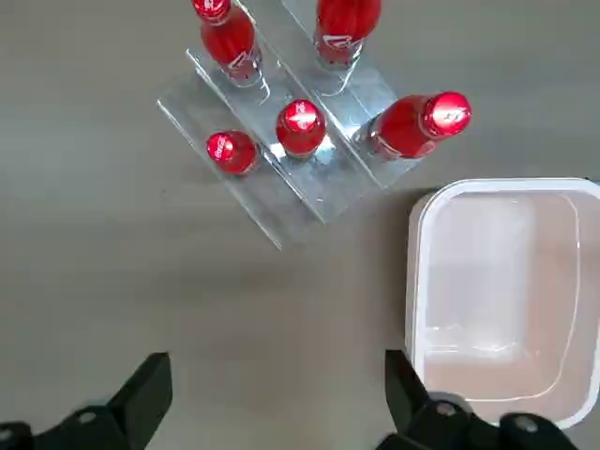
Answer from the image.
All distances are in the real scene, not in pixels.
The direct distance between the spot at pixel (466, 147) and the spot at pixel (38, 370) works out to 31.1 inches.
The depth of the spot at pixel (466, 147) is 21.5 inches.
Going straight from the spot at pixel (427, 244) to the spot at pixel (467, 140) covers 8.4 inches.
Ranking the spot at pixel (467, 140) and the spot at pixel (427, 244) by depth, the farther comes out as the spot at pixel (467, 140).
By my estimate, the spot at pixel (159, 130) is 21.6 inches from the camera.
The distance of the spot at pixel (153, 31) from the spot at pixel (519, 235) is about 24.9 inches.
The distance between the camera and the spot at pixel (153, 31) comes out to 20.7 inches.
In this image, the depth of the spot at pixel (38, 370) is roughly 24.2 inches.
